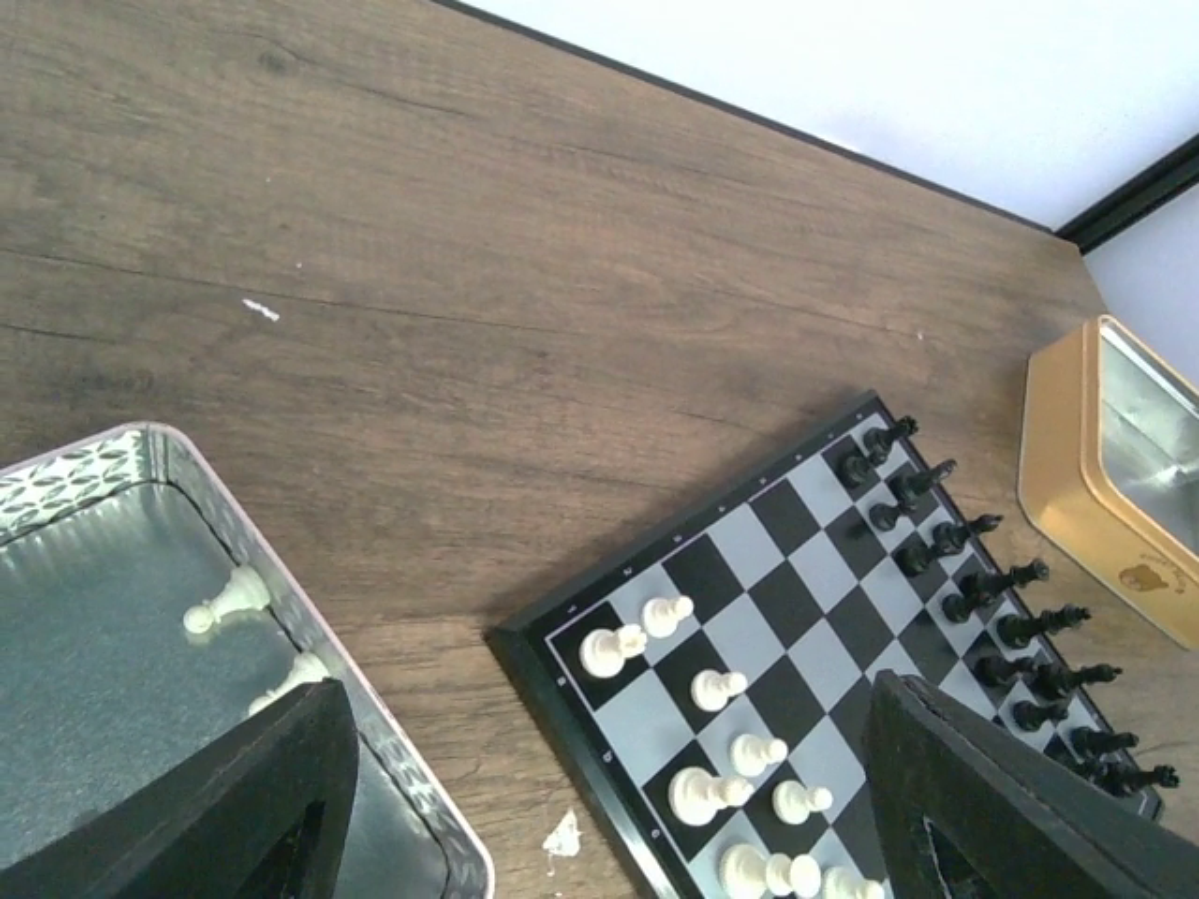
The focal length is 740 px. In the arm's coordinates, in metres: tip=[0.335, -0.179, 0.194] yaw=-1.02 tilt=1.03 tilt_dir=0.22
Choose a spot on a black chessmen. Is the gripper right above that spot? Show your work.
Black chessmen: at (1014, 628)
Spot straight below the gripper: (349, 809)
Gap right in the picture ≈ 0.327 m
Gap up in the picture ≈ 0.093 m
Picture right, in the arm's axes = (cos(yaw), sin(yaw)) = (cos(-1.02), sin(-1.02)) = (0.523, -0.852)
Picture up, in the arm's axes = (-sin(yaw), cos(yaw)) = (0.852, 0.523)
Move = gap right × picture right + gap up × picture up = 0.327 × (0.523, -0.852) + 0.093 × (0.852, 0.523) = (0.250, -0.230) m
Goal = tip + move = (0.335, -0.179) + (0.250, -0.230) = (0.585, -0.409) m
Length of the move = √(0.250² + (-0.230)²) = 0.340 m
Lined up (within 0.02 m)? 0.340 ≥ 0.02, so no
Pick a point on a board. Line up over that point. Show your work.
Board: at (800, 594)
Spot straight below the gripper: (349, 809)
Gap right in the picture ≈ 0.187 m
Gap up in the picture ≈ 0.094 m
Picture right, in the arm's axes = (cos(yaw), sin(yaw)) = (cos(-1.02), sin(-1.02)) = (0.523, -0.852)
Picture up, in the arm's axes = (-sin(yaw), cos(yaw)) = (0.852, 0.523)
Move = gap right × picture right + gap up × picture up = 0.187 × (0.523, -0.852) + 0.094 × (0.852, 0.523) = (0.178, -0.110) m
Goal = tip + move = (0.335, -0.179) + (0.178, -0.110) = (0.513, -0.289) m
Length of the move = √(0.178² + (-0.110)²) = 0.209 m
Lined up before moving (within 0.02 m)? 0.209 ≥ 0.02, so no
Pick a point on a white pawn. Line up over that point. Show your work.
White pawn: at (606, 647)
Spot straight below the gripper: (349, 809)
Gap right in the picture ≈ 0.080 m
Gap up in the picture ≈ 0.056 m
Picture right, in the arm's axes = (cos(yaw), sin(yaw)) = (cos(-1.02), sin(-1.02)) = (0.523, -0.852)
Picture up, in the arm's axes = (-sin(yaw), cos(yaw)) = (0.852, 0.523)
Move = gap right × picture right + gap up × picture up = 0.080 × (0.523, -0.852) + 0.056 × (0.852, 0.523) = (0.090, -0.039) m
Goal = tip + move = (0.335, -0.179) + (0.090, -0.039) = (0.425, -0.218) m
Length of the move = √(0.090² + (-0.039)²) = 0.098 m
Lined up before moving (within 0.02 m)? 0.098 ≥ 0.02, so no
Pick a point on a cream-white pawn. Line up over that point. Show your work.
Cream-white pawn: at (244, 594)
Spot straight below the gripper: (349, 809)
Gap right in the picture ≈ -0.046 m
Gap up in the picture ≈ 0.060 m
Picture right, in the arm's axes = (cos(yaw), sin(yaw)) = (cos(-1.02), sin(-1.02)) = (0.523, -0.852)
Picture up, in the arm's axes = (-sin(yaw), cos(yaw)) = (0.852, 0.523)
Move = gap right × picture right + gap up × picture up = -0.046 × (0.523, -0.852) + 0.060 × (0.852, 0.523) = (0.027, 0.071) m
Goal = tip + move = (0.335, -0.179) + (0.027, 0.071) = (0.362, -0.108) m
Length of the move = √(0.027² + 0.071²) = 0.076 m
Lined up before moving (within 0.02 m)? 0.076 ≥ 0.02, so no
